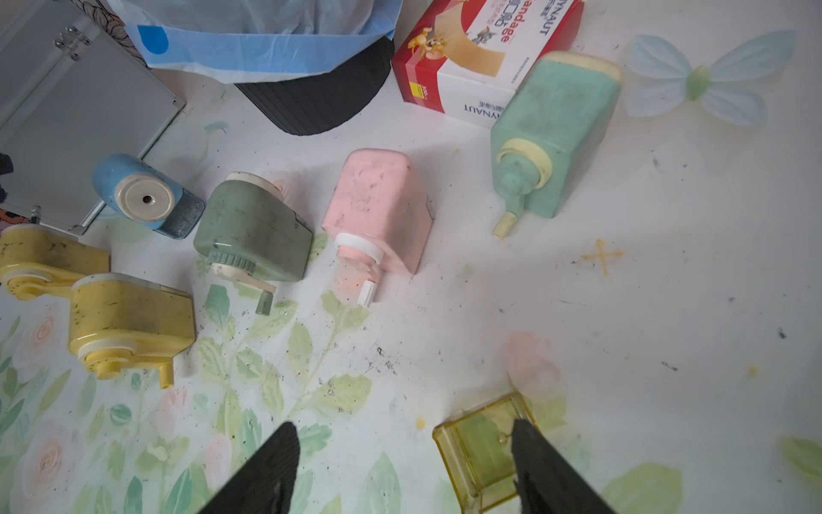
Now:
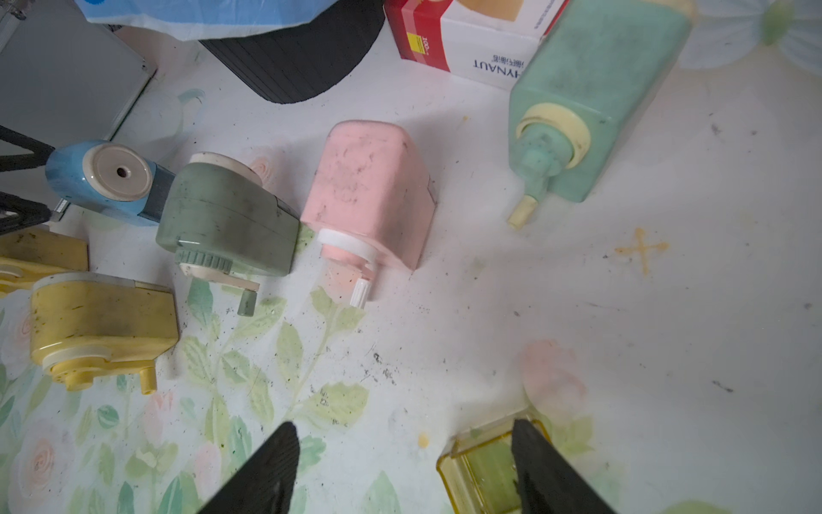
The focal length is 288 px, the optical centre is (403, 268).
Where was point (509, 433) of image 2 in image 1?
[495, 411]
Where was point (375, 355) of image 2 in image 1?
[378, 349]
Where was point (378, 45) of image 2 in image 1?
[384, 90]
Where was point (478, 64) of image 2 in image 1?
[468, 108]
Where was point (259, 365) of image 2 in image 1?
[271, 361]
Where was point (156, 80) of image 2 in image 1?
[184, 113]
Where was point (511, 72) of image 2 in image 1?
[494, 115]
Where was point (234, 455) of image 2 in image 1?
[245, 445]
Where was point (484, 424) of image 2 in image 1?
[474, 406]
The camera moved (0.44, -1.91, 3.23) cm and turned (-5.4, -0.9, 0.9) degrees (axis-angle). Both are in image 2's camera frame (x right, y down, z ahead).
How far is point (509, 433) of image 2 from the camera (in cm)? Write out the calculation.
Match in image 1: (495, 411)
Lens distortion: small, but non-square pixels can throw off triangulation
Depth by eye ≈ 16.6 cm
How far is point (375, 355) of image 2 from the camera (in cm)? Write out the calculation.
Match in image 1: (378, 349)
Lens distortion: small
Corrected for the turn = (378, 349) rotated by (5.4, 0.9, -0.9) degrees = (384, 321)
Disparity in y = 321 − 355 = -34 px
Pixels from centre = 321 − 268 = 53 px
Depth = (focal length × move down − pixels from centre × move ahead) / disparity = (288 × (-1.91) − 53 × 3.23) / (-34) = (-550.08 − 171.19) / (-34) = -721.27 / (-34) = 21.2 cm
